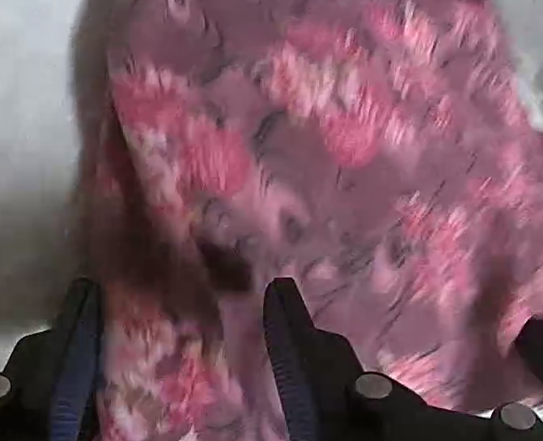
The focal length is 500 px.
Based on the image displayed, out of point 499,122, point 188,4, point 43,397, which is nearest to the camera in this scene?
point 43,397

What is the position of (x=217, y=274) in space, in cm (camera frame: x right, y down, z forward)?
(-1.4, 1.4, 12.9)

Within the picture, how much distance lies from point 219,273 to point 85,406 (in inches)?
1.95

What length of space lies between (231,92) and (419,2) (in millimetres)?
159

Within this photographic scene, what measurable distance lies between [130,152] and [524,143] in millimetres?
340

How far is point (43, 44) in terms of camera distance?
125 mm

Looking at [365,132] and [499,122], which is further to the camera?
[499,122]

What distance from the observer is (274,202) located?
5.73 inches

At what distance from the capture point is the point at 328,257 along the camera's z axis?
160 millimetres

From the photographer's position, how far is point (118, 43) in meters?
0.128

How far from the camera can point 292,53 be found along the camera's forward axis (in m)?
0.158

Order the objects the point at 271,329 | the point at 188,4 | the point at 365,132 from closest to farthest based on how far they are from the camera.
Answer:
1. the point at 271,329
2. the point at 188,4
3. the point at 365,132

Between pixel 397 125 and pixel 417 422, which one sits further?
pixel 397 125

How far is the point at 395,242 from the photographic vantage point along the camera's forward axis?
0.609 ft

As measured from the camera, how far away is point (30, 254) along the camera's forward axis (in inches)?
4.57

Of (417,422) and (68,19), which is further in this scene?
(68,19)

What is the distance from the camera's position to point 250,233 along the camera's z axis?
0.450ft

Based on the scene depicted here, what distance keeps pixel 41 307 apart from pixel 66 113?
2.13 inches

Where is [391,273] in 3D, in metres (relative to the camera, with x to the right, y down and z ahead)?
(0.045, 0.020, 0.182)

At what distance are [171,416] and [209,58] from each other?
101 mm

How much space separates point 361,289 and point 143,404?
0.087m

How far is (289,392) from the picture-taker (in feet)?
0.320

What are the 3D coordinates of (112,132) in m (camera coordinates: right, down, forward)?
(-0.043, -0.024, 0.128)
